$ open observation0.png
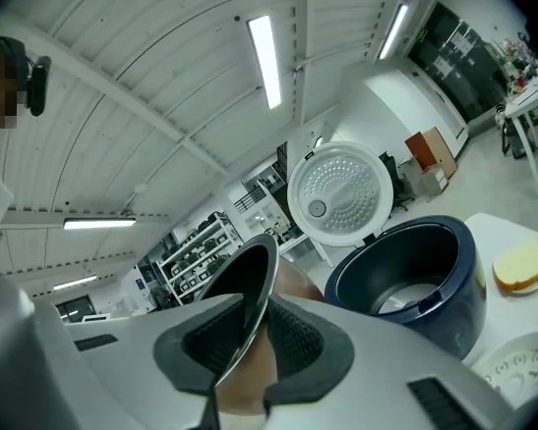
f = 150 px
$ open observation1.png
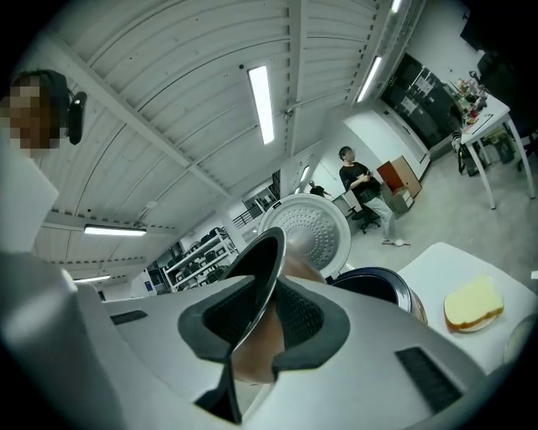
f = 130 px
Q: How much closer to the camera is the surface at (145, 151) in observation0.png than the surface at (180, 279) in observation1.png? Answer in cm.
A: 124 cm
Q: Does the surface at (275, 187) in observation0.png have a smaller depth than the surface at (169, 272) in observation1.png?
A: no
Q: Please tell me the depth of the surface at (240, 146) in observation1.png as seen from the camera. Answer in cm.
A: ~220 cm
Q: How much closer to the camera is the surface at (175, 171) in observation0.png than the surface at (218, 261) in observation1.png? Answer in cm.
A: 52 cm
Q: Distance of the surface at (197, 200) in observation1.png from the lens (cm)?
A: ~287 cm
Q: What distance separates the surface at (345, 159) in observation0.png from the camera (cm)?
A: ~35 cm
